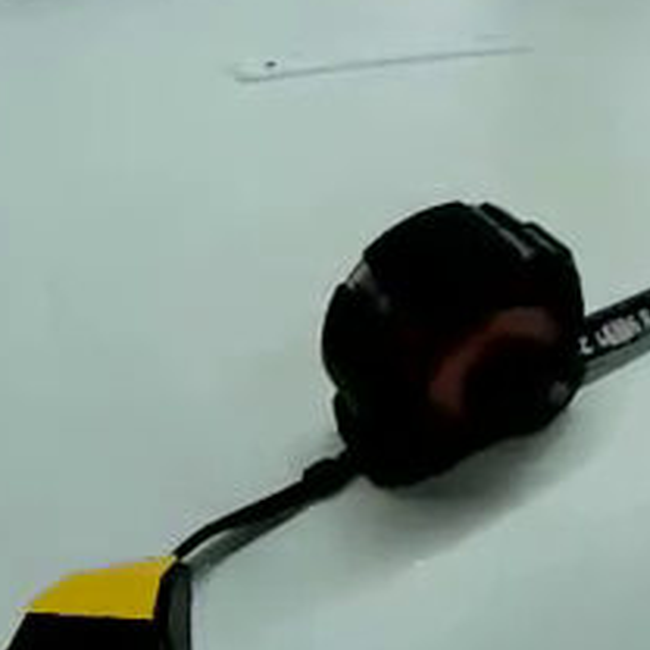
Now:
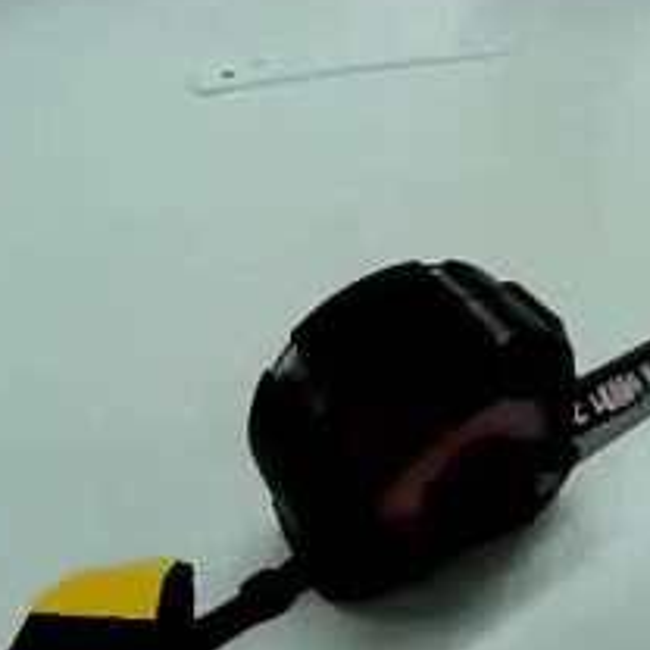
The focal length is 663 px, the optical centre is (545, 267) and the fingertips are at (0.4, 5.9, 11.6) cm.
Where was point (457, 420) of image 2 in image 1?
[489, 317]
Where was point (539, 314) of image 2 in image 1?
[553, 244]
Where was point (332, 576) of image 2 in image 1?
[379, 463]
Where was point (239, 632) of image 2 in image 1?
[293, 516]
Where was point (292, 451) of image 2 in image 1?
[358, 345]
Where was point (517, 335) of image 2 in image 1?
[537, 254]
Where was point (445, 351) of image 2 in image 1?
[481, 264]
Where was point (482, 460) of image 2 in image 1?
[507, 359]
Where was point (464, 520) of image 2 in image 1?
[489, 415]
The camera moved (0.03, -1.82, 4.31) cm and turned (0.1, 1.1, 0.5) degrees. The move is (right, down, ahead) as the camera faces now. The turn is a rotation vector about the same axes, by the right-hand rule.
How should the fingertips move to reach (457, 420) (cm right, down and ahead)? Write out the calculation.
In image 1: (489, 317)
Lens distortion: small
Without the rotation = (489, 317) rotated by (-0.1, -1.1, -0.5) degrees = (477, 319)
Shift in y = 319 - 420 = -101 px
Pixels from centre = 319 - 267 = 52 px
Depth = (focal length * move down - pixels from centre * move ahead) / shift = (663 * (-1.82) - 52 * 4.31) / (-101) = (-1206.66 - 224.12) / (-101) = -1430.78 / (-101) = 14.2 cm
Right of the camera = (x - centre x) * depth / focal length = (457 - 545) * 14.2 / 663 = -1.9 cm
Down from the camera = (y - centre y) * depth / focal length = (420 - 267) * 14.2 / 663 = 3.3 cm
From the fingertips = (right, down, depth) - fingertips = (-1.9, 3.3, 14.2) - (0.4, 5.9, 11.6) = (-2.3, -2.6, 2.6) cm
Would closing now pinch that exact spot? no
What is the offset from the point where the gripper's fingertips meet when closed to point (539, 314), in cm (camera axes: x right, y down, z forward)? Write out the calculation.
In image 1: (553, 244)
Lens distortion: small
Without the rotation = (553, 244) rotated by (-0.1, -1.1, -0.5) degrees = (540, 245)
Shift in y = 245 - 314 = -69 px
Pixels from centre = 245 - 267 = -22 px
Depth = (focal length * move down - pixels from centre * move ahead) / shift = (663 * (-1.82) - (-22) * 4.31) / (-69) = (-1206.66 - (-94.82)) / (-69) = -1111.84 / (-69) = 16.1 cm
Right of the camera = (x - centre x) * depth / focal length = (539 - 545) * 16.1 / 663 = -0.1 cm
Down from the camera = (y - centre y) * depth / focal length = (314 - 267) * 16.1 / 663 = 1.1 cm
From the fingertips = (right, down, depth) - fingertips = (-0.1, 1.1, 16.1) - (0.4, 5.9, 11.6) = (-0.5, -4.8, 4.5) cm
Would closing now pinch that exact spot? no
